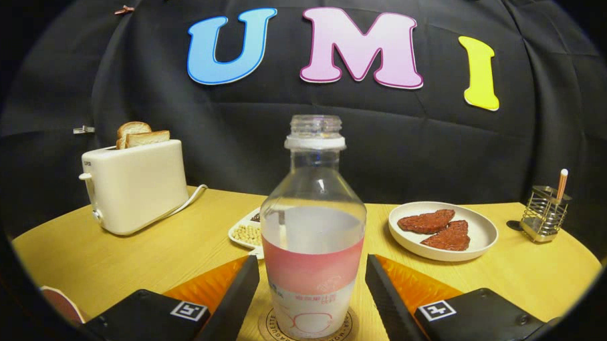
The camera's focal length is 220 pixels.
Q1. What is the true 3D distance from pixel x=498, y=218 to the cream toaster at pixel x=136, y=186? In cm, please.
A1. 71.0 cm

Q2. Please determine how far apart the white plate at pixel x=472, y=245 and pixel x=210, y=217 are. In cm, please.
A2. 44.2 cm

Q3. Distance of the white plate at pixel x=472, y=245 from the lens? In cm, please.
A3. 24.2 cm

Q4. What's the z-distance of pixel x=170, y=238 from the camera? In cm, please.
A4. 28.8 cm

